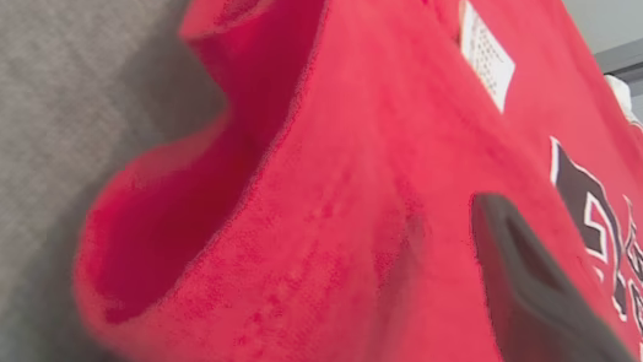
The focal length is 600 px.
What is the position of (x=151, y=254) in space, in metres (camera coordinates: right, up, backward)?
(-0.024, -0.010, -0.088)

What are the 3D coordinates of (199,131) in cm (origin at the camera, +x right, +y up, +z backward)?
(-2.0, 0.8, -10.1)

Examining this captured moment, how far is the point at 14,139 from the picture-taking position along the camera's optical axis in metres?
0.080

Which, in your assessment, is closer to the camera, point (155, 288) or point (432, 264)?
point (155, 288)

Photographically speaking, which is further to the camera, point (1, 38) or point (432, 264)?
point (432, 264)

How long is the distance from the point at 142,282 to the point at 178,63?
0.037 m

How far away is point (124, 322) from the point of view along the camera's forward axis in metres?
0.078

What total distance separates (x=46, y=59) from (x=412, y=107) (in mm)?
74

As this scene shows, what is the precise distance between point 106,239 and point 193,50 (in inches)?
1.39

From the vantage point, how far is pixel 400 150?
0.421ft

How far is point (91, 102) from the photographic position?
0.290 feet

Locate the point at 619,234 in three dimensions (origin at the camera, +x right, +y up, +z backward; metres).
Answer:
(0.129, -0.024, -0.254)

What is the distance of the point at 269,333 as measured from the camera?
96 millimetres

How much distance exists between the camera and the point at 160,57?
0.098m

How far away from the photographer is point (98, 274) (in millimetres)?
81

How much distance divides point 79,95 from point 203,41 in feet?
0.070

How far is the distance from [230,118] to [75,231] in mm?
31

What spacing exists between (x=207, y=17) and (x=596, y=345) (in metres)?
0.078

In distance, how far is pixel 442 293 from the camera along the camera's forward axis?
0.133 m

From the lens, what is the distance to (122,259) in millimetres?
85
